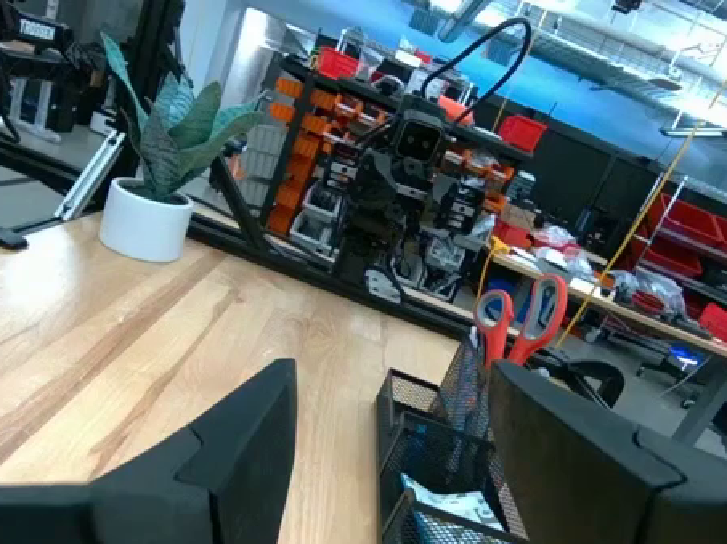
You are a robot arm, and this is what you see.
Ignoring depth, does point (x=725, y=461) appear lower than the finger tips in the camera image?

yes

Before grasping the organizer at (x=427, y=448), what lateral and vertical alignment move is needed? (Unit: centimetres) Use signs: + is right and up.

5.7, -19.9

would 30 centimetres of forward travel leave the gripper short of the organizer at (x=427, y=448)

no

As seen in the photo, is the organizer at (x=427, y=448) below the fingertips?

yes

